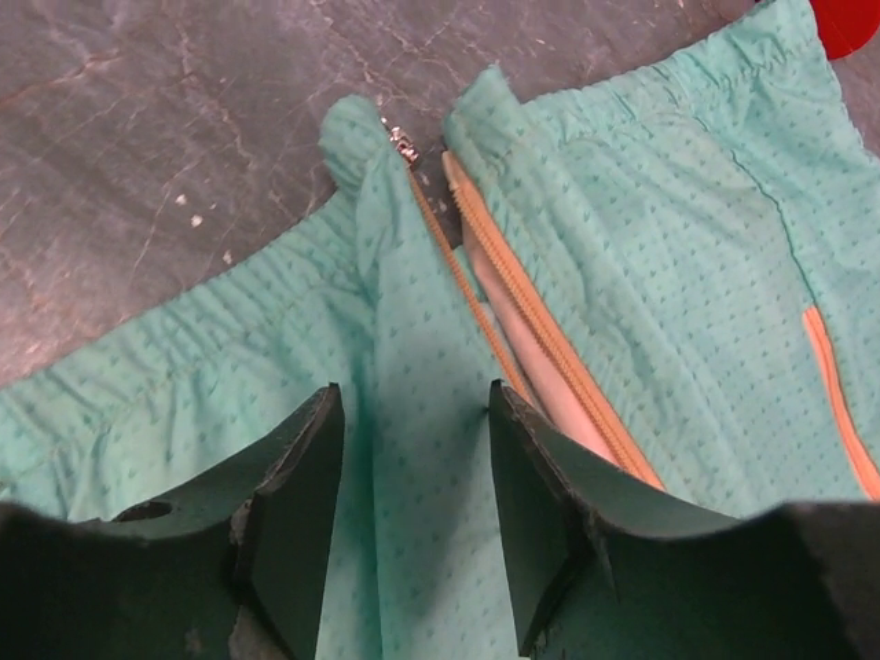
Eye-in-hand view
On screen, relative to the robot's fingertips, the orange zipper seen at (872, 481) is lower.
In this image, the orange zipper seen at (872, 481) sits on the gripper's right.
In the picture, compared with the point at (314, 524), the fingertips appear higher.
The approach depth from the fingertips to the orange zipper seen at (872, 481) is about 0.7 in.
